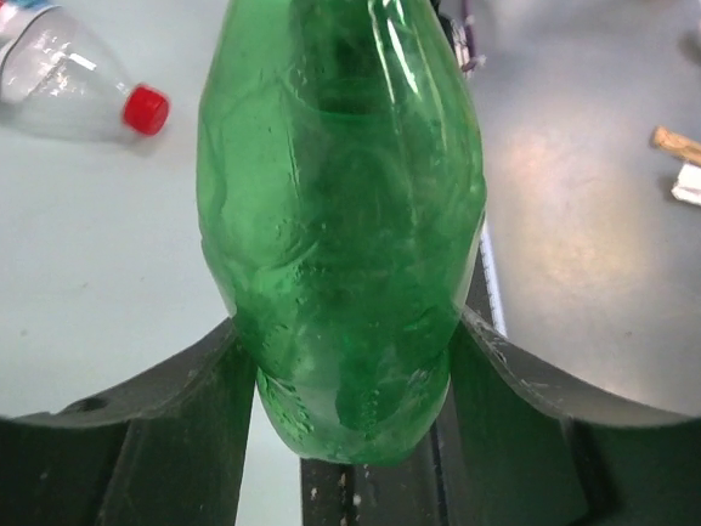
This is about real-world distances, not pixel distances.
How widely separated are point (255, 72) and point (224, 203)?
0.026 metres

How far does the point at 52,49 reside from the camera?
1.014 feet

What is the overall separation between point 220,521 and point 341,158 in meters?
0.082

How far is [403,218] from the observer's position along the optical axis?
8.8 centimetres

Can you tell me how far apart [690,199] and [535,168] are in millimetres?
174

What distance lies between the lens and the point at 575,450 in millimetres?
62

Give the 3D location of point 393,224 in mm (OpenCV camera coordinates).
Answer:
(8, -7, 88)

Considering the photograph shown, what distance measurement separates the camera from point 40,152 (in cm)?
32.4

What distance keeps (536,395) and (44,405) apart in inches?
11.56

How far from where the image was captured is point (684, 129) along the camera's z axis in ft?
1.622

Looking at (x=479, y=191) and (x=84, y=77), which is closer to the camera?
(x=479, y=191)

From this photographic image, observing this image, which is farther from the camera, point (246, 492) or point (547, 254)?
point (547, 254)

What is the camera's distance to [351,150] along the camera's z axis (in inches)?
3.20

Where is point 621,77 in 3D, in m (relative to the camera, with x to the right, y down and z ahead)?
(0.292, -0.200, 0.496)

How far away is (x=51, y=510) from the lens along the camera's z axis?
53mm

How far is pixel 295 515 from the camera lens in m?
0.292

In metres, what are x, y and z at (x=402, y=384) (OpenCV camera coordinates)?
(0.013, 0.031, 0.121)

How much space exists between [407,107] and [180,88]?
1.099 feet

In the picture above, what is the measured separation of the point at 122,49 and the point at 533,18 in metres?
0.404

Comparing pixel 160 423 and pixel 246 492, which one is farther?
pixel 246 492

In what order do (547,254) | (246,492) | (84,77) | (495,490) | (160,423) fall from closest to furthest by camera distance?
(160,423), (495,490), (246,492), (84,77), (547,254)

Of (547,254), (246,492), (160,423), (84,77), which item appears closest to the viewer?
(160,423)

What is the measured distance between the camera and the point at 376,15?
0.074 meters
